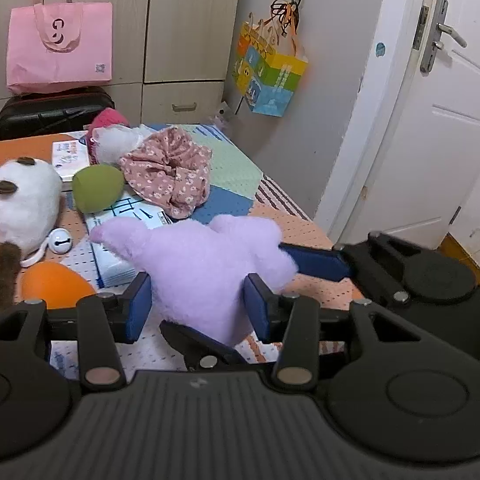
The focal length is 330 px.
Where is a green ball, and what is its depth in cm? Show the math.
Location: (97, 186)
Edges: (95, 165), (101, 212)
Apparent size = sqrt((101 - 95)^2 + (212 - 165)^2) = 47 px
Physical size: about 4.1 cm
Depth = focal length * physical size / apparent size = 330 * 4.1 / 47 = 28.8 cm
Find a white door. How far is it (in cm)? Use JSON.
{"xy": [455, 88], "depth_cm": 71.3}
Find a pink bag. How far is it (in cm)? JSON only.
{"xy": [59, 45], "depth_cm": 79.9}
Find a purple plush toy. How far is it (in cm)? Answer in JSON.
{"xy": [205, 272], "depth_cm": 15.2}
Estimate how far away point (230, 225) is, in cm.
19.2
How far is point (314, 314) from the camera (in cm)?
8.9
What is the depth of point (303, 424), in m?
0.046
